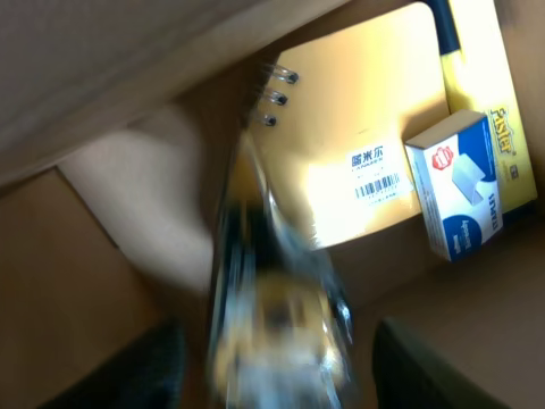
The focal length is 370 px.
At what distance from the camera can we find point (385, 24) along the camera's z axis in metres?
0.128

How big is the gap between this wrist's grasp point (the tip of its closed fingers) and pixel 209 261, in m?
0.080

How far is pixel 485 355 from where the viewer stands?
0.130m

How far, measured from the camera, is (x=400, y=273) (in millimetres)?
179

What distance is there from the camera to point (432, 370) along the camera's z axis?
0.214 feet

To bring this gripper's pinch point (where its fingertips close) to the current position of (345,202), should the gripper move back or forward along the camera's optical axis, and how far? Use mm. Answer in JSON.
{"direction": "forward", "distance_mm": 53}

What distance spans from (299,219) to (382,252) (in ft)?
0.171

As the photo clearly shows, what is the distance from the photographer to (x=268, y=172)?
14.1 centimetres

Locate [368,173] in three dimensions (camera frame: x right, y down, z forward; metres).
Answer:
(0.038, -0.012, 0.145)

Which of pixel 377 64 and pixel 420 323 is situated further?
pixel 420 323

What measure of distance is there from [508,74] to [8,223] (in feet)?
0.597

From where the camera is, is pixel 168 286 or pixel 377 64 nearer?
pixel 377 64

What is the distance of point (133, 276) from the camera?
0.533ft

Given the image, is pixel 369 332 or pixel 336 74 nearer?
pixel 336 74

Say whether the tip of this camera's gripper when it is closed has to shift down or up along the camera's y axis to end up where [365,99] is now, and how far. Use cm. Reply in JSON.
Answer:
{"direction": "up", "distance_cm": 7.3}

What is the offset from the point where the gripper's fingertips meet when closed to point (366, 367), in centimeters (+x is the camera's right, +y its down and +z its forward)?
(3.8, 3.3, 5.5)

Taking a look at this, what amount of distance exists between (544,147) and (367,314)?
102mm

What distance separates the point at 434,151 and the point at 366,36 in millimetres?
48

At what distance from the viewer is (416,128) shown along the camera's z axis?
5.60 inches

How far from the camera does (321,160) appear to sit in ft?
0.463

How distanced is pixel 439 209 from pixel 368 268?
49 millimetres

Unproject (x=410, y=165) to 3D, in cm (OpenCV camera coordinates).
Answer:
(5.5, -1.5, 14.5)

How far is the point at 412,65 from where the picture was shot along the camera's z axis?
13.4 cm

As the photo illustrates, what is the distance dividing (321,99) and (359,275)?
0.289 ft

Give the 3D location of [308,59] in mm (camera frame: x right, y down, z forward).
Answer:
(13, -51, 129)
